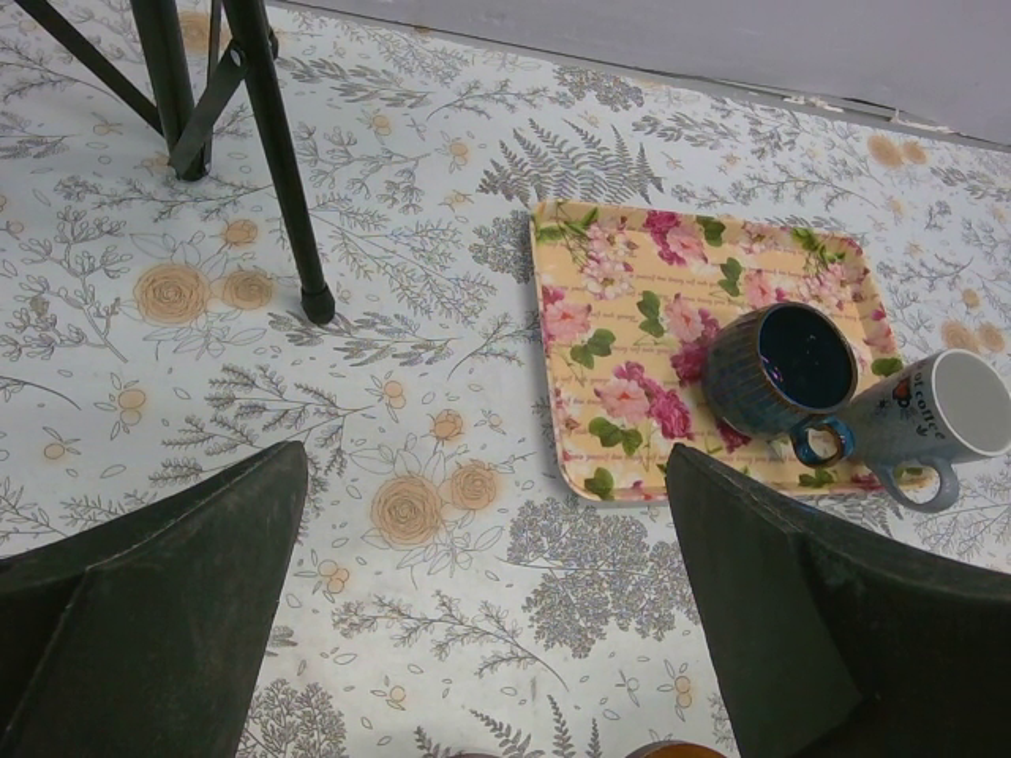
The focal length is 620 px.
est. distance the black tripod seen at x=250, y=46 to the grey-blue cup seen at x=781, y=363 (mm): 371
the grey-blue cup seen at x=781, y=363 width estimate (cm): 9
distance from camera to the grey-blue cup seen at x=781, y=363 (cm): 43
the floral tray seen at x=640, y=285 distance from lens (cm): 44
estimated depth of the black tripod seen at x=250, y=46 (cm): 23
